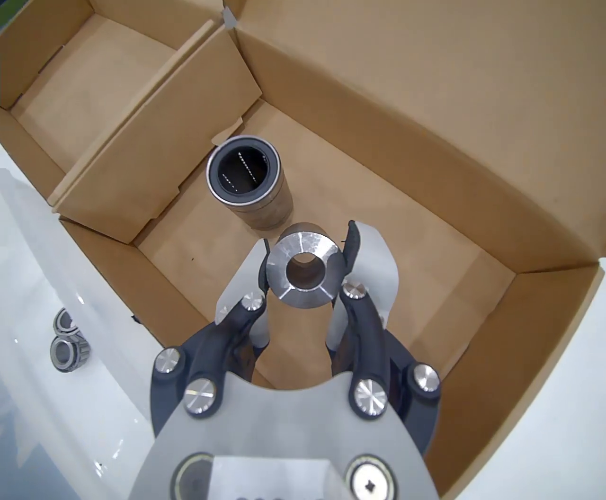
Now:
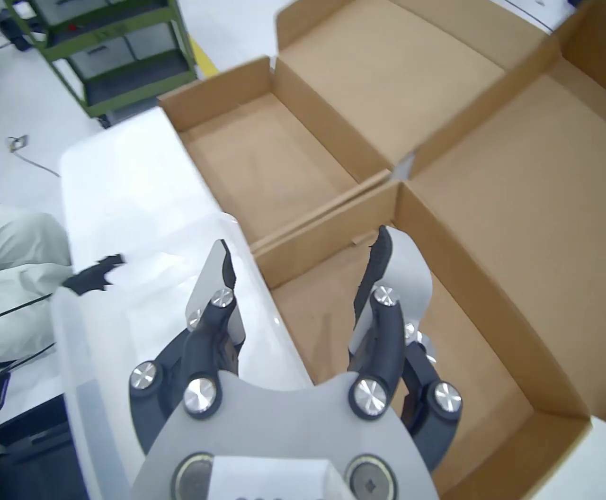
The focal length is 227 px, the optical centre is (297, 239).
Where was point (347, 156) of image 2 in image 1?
[182, 37]
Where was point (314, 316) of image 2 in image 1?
[195, 255]
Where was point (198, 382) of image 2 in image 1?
on the gripper
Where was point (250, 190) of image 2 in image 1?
[89, 136]
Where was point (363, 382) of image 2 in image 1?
on the gripper
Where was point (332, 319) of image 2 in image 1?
[218, 251]
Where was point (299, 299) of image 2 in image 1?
[173, 241]
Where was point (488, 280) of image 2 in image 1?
[380, 107]
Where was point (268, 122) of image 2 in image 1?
[96, 47]
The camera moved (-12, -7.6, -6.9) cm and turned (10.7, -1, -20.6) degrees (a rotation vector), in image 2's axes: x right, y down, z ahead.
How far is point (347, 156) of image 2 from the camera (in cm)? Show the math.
Match in image 1: (182, 37)
Lens distortion: too large to triangulate
Depth by eye ≈ 34.3 cm
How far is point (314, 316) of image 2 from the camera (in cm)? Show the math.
Match in image 1: (195, 255)
Lens distortion: small
Without the rotation = (195, 255) rotated by (-10.7, 1, 20.6) degrees = (191, 260)
Disparity in x = 191 − 314 = -123 px
Pixels from centre = 191 − 297 = -106 px
Depth = (focal length × move right − pixels from centre × move ahead) ÷ disparity = (227 × (-12) − (-106) × (-6.9)) ÷ (-123) = (-2724 − 731.4) ÷ (-123) = -3455.4 ÷ (-123) = 28.1 cm
